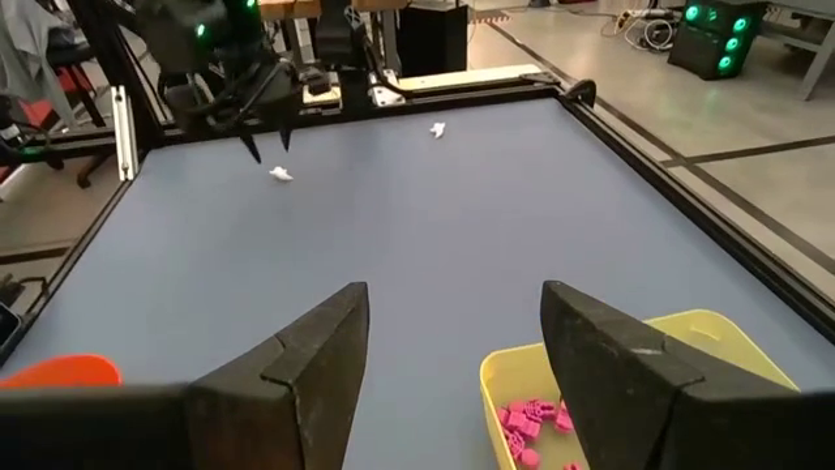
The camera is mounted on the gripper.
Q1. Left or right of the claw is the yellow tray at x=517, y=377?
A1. right

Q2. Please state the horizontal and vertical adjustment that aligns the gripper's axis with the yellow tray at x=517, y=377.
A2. 6.2 cm to the right, then 15.0 cm down

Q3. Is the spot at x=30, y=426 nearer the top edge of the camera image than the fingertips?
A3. no

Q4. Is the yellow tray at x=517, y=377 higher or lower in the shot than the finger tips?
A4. lower

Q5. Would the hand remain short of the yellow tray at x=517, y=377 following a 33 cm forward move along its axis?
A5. no

